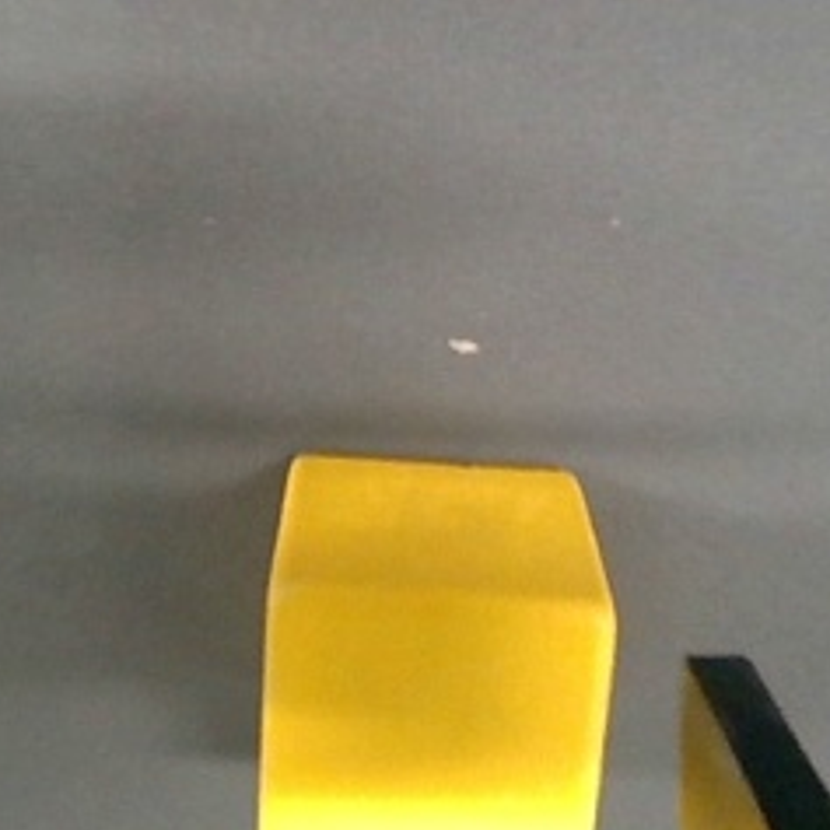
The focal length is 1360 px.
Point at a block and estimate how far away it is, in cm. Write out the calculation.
Position in the image: (432, 681)
Edges: (263, 670), (612, 694)
Size in pixels = √((612 - 263)² + (694 - 670)²) = 350 px
True size ≈ 5.2 cm
Distance from the camera = focal length · true size / size in pixels = 1360 · 5.2 / 350 = 20.2 cm
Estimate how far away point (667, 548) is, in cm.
24.5
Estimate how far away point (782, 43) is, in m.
0.224
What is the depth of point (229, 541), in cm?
24.6
